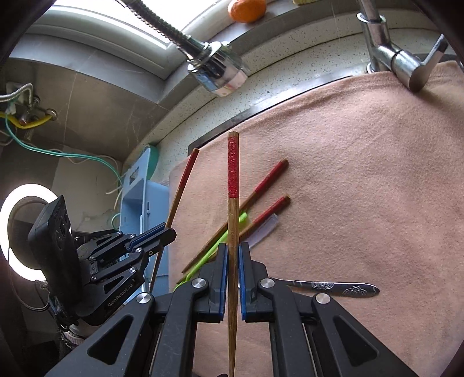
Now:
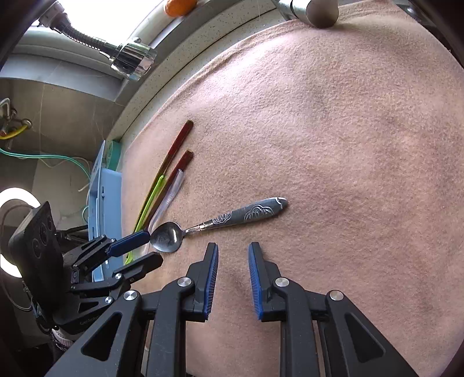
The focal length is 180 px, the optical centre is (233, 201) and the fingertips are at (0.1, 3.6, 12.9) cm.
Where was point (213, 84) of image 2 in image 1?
[311, 124]
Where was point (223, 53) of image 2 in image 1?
[320, 88]
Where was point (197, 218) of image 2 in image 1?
[293, 267]
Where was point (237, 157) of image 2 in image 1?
[347, 219]
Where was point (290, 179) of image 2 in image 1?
[390, 249]
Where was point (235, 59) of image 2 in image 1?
[335, 102]
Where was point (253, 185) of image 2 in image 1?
[359, 248]
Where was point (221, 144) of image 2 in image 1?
[329, 200]
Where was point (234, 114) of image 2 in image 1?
[344, 172]
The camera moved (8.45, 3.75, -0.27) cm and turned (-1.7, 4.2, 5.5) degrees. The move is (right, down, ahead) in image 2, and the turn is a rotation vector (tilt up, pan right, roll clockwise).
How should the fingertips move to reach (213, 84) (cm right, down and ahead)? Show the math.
Match in image 1: (311, 124)
Lens distortion: too large to triangulate
Estimated depth ≈ 17.0 cm
Right of the camera ≈ -2.2 cm
Down from the camera ≈ -13.1 cm
From the fingertips = (right, down, depth) - fingertips = (-2.2, -13.1, 17.0) - (0.1, 3.6, 12.9) = (-2.3, -16.7, 4.1) cm
Between the fingers? no
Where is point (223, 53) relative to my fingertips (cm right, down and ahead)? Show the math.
Match in image 1: (320, 88)
Lens distortion: too large to triangulate
Estimated depth ≈ 15.7 cm
Right of the camera ≈ -1.2 cm
Down from the camera ≈ -17.4 cm
From the fingertips = (right, down, depth) - fingertips = (-1.2, -17.4, 15.7) - (0.1, 3.6, 12.9) = (-1.3, -21.0, 2.8) cm
Between the fingers? no
